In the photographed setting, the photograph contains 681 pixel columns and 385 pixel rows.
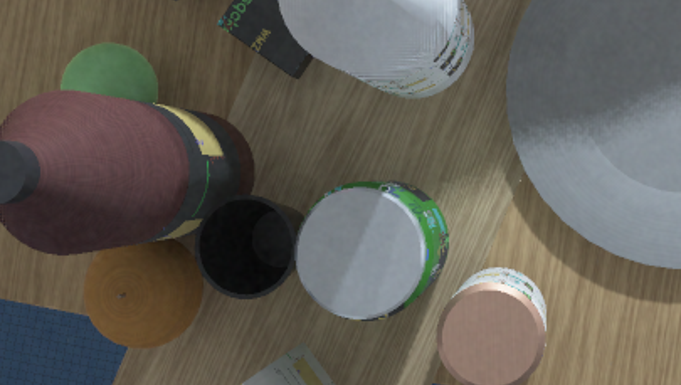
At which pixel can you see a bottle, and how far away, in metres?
(106,170), 0.611 metres

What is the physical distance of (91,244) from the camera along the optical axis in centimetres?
63.2

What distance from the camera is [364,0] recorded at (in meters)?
0.559

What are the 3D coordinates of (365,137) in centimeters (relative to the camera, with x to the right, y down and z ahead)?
(1.8, -4.0, 84.4)

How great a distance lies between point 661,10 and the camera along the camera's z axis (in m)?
0.802

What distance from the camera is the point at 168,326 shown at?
81.1 centimetres

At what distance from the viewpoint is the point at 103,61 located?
0.816 meters

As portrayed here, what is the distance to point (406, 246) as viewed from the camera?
27.76 inches

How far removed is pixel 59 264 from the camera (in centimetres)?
88.8

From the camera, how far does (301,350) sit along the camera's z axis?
2.740 ft
